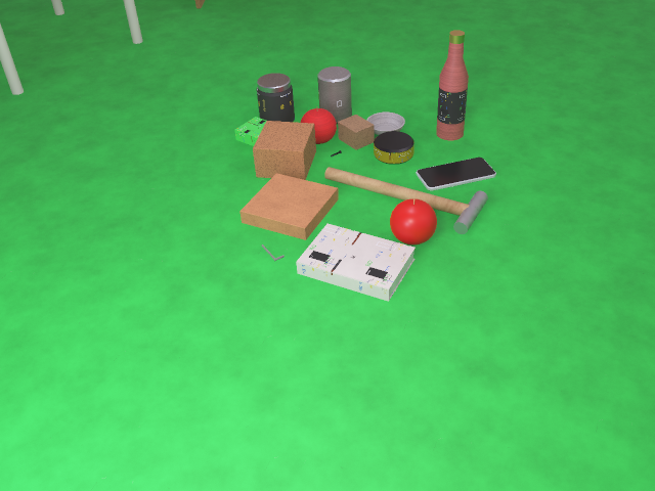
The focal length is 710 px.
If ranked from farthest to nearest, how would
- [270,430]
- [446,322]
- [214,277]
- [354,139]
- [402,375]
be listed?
[354,139] > [214,277] > [446,322] > [402,375] > [270,430]

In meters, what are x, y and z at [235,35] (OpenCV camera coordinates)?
(-0.262, -0.603, 2.039)

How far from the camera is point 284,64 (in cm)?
187.2

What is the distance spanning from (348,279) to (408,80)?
0.784m

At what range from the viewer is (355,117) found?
1547 mm

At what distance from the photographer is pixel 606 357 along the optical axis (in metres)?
1.041

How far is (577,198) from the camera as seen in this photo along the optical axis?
135.2cm

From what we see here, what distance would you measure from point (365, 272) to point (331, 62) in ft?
2.872

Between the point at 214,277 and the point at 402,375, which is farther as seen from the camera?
the point at 214,277

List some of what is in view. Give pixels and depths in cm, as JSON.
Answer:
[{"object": "phone", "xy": [455, 174], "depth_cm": 142.1}, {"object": "can", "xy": [393, 147], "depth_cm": 145.9}, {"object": "box", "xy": [285, 149], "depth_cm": 140.5}]

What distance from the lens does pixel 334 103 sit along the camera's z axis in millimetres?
1580

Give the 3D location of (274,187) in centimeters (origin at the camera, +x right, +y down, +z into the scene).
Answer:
(-10.2, -11.2, 137.6)

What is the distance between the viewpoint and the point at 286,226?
1.291 m

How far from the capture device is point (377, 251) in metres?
1.215

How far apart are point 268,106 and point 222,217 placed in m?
0.341

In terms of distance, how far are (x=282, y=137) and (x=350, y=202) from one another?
20.2 centimetres

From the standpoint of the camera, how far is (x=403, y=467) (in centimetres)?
91.4

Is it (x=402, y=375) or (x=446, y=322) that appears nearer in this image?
(x=402, y=375)
